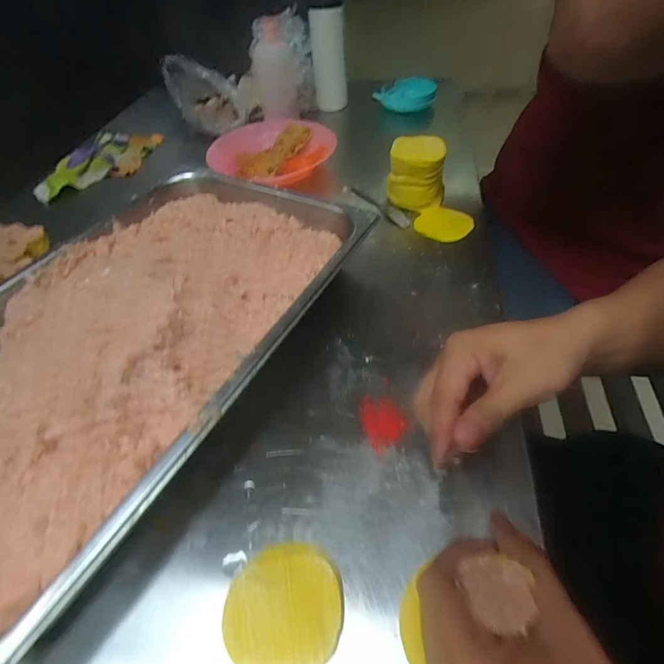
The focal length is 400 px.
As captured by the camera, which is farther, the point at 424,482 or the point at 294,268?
the point at 294,268

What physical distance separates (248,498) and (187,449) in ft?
0.25

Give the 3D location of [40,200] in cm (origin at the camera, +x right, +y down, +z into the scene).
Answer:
(-49.7, -22.4, 68.7)

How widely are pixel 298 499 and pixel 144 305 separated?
23.8 cm

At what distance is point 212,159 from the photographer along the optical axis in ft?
2.19

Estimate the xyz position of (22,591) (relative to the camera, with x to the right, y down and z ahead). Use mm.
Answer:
(-195, 164, 254)

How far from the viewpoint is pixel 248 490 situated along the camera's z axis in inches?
13.32

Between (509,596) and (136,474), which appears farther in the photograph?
(136,474)

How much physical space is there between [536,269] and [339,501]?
501mm

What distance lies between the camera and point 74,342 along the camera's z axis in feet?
1.21

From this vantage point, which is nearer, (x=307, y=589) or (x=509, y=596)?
(x=509, y=596)

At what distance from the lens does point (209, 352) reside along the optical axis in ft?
1.35

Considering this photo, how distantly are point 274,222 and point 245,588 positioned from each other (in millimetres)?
400

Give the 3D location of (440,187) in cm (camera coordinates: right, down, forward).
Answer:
(15.8, -20.9, 58.5)

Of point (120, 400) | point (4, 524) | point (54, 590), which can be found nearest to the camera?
point (54, 590)

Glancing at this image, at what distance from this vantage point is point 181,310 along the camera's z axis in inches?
15.60

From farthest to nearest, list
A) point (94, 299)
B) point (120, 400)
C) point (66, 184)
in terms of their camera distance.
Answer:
1. point (66, 184)
2. point (94, 299)
3. point (120, 400)

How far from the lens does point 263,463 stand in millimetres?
355

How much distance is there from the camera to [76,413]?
0.33m

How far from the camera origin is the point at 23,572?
26.0 cm

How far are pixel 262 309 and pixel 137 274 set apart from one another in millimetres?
139

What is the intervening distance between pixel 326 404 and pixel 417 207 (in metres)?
0.34

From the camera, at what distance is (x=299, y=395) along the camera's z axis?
1.327 ft
